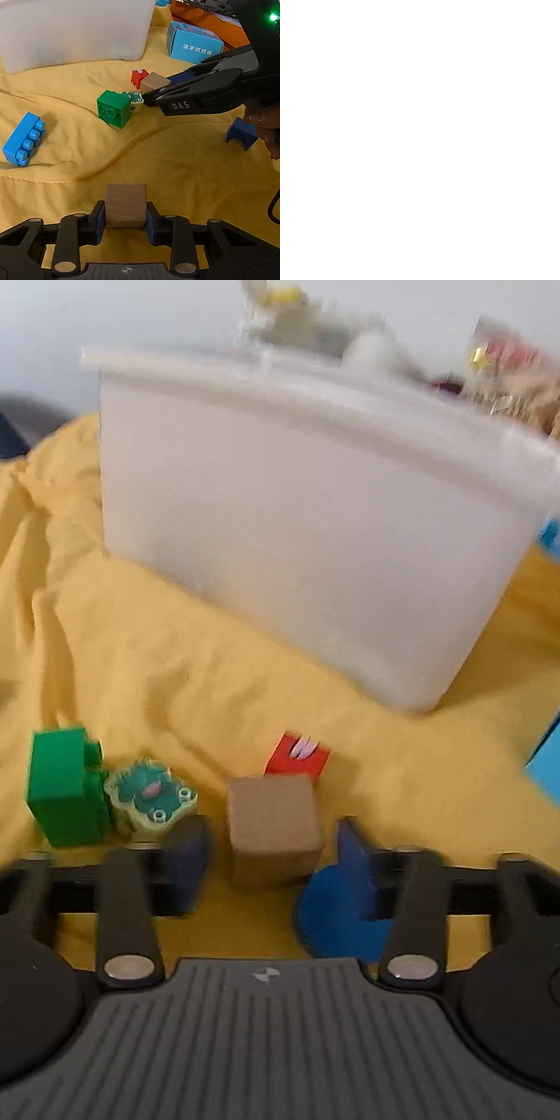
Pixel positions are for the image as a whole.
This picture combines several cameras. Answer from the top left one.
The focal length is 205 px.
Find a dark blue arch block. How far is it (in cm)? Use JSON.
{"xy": [240, 133], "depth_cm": 20.5}
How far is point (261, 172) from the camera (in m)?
0.199
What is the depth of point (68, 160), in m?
0.186
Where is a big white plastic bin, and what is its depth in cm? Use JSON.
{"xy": [73, 21], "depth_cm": 22.9}
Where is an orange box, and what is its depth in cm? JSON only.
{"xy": [207, 18], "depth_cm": 35.6}
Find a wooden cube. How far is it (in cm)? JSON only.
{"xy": [125, 205], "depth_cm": 13.7}
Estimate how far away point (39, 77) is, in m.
0.258
